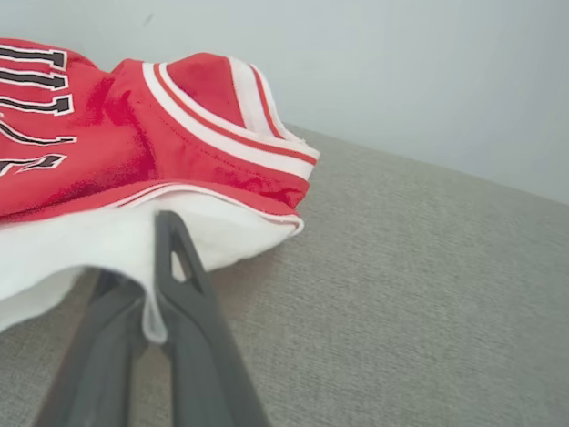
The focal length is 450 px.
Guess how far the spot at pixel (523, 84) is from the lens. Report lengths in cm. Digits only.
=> 49
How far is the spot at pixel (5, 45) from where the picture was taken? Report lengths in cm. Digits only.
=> 25
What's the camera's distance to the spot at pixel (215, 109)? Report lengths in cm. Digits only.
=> 26
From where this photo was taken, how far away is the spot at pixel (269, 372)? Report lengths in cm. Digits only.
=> 18
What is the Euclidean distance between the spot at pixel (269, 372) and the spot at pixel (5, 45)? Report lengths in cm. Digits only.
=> 25
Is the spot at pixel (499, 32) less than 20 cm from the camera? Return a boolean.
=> False
